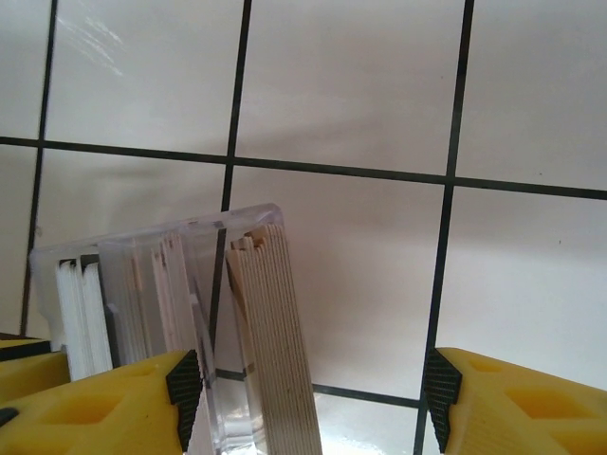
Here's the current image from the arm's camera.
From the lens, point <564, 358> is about 15.8 centimetres away.
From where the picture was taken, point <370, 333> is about 16.8 centimetres away.
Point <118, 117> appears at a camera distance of 18.2 centimetres.
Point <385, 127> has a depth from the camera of 16.7 centimetres.
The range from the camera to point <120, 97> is 18.2 centimetres.
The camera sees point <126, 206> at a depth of 18.2 centimetres.
